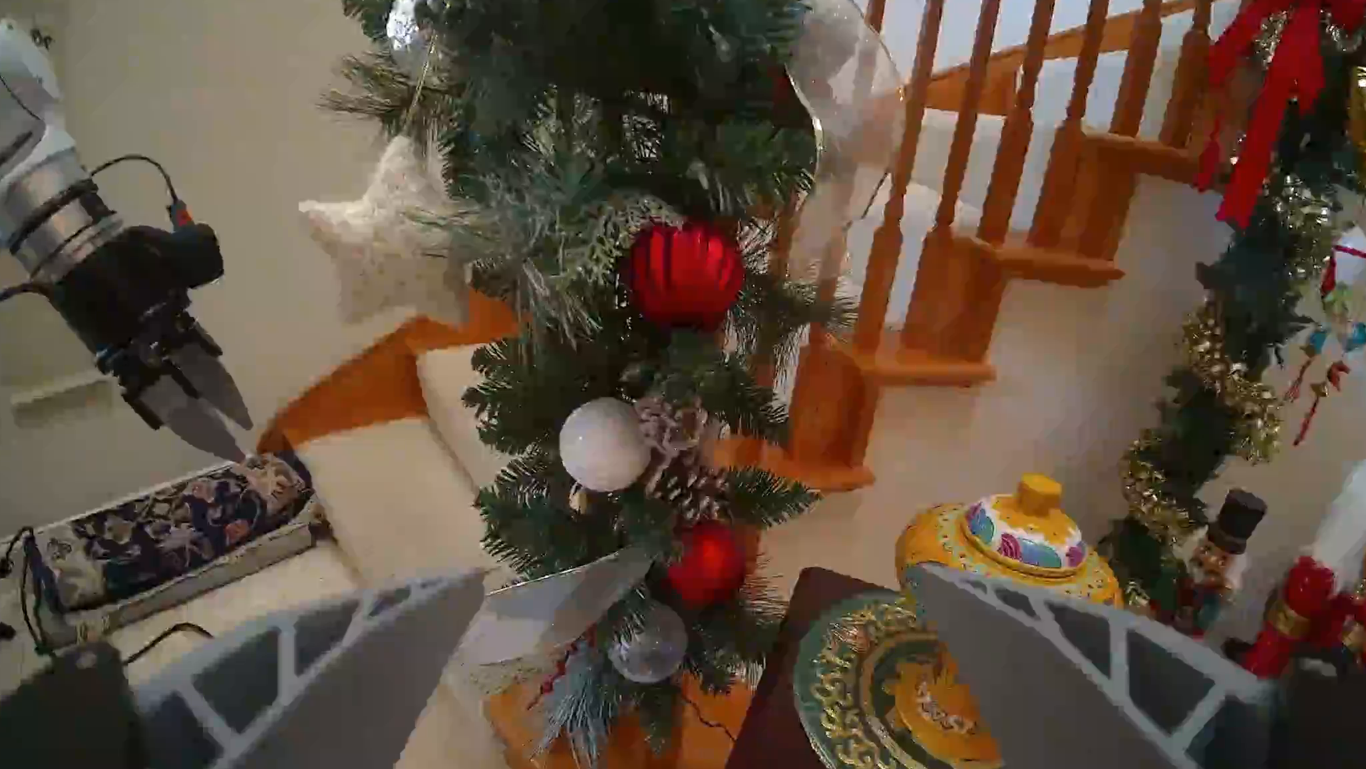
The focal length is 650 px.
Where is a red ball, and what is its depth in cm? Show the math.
Pixel: (687, 267)
Endpoints: (680, 326), (688, 223)
Size in the image = sqrt((688 - 680)^2 + (326 - 223)^2) = 103 px
Physical size ≈ 6.3 cm
Depth = focal length * physical size / size in the image = 650 * 6.3 / 103 = 39.8 cm
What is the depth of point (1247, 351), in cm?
80.9
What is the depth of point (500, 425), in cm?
52.2
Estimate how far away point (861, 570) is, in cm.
119.1
